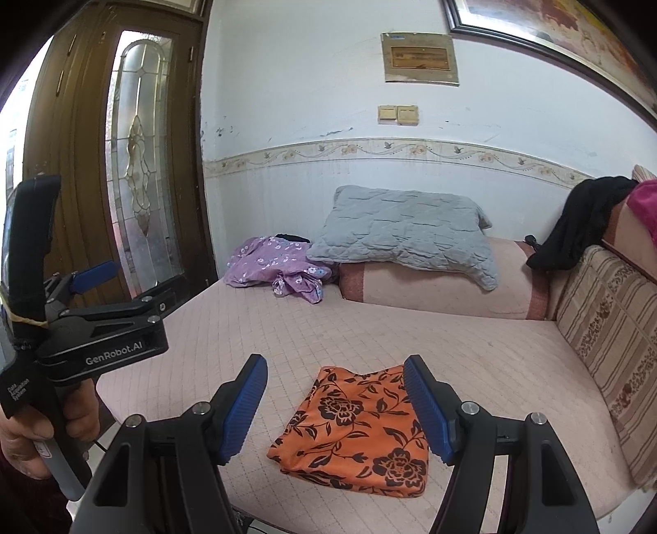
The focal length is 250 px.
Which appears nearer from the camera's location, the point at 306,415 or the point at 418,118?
the point at 306,415

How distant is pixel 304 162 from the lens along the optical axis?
107.1 cm

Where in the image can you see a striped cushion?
[607, 329]

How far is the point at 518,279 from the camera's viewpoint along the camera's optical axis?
707mm

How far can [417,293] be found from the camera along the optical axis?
2.697 ft

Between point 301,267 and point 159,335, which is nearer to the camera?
point 159,335

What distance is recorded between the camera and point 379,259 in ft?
2.677

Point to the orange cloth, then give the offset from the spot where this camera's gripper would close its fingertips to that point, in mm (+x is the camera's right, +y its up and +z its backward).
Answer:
(352, 431), offset (30, -184, -220)

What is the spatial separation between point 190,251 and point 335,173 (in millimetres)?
855

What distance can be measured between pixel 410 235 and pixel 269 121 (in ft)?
2.986

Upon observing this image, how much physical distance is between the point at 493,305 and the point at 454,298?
15.1 cm

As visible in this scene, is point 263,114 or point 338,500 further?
point 263,114

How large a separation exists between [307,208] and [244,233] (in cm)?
43.1

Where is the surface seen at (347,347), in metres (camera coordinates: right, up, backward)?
(0.036, -0.151, -0.645)

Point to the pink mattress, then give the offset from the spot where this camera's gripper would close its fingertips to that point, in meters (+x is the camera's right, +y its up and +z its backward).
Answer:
(472, 360), offset (0.357, -0.147, -0.431)

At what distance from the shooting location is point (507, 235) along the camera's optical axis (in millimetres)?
898

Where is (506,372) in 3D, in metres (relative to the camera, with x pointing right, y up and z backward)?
(0.438, -0.210, -0.501)

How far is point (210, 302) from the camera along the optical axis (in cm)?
86.2

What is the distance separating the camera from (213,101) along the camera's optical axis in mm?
1023

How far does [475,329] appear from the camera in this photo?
68.9cm
